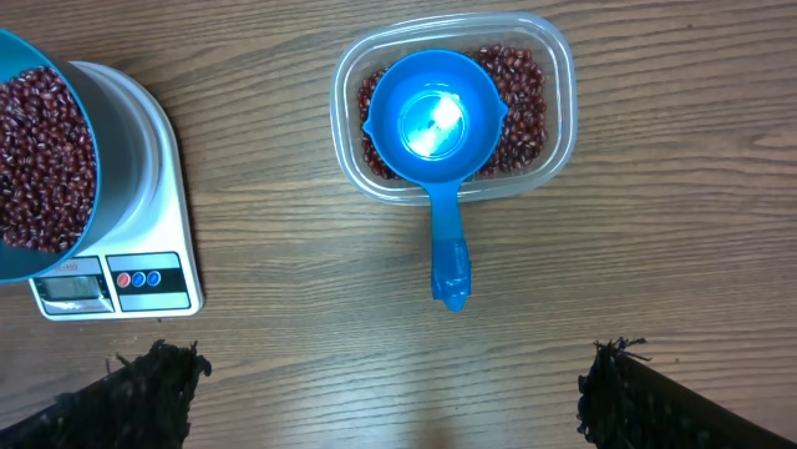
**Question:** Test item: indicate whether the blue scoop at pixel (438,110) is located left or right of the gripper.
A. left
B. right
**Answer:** B

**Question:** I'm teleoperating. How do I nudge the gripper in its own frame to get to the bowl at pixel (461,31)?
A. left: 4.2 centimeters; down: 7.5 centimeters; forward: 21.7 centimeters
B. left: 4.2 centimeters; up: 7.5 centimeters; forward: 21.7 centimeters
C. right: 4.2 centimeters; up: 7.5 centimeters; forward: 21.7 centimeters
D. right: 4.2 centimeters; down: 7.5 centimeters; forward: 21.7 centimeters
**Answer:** C

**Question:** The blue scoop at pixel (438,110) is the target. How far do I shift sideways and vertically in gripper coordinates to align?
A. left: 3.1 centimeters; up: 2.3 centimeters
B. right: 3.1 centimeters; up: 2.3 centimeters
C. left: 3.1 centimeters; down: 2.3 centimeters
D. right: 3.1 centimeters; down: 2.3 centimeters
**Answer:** B

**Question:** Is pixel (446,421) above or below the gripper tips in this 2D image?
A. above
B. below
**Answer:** B

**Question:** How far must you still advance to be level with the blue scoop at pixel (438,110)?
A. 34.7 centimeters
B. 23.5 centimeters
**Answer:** B

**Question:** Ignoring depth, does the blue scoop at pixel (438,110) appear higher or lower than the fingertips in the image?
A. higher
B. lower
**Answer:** A

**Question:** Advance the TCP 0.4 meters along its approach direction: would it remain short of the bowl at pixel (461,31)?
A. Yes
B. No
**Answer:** B

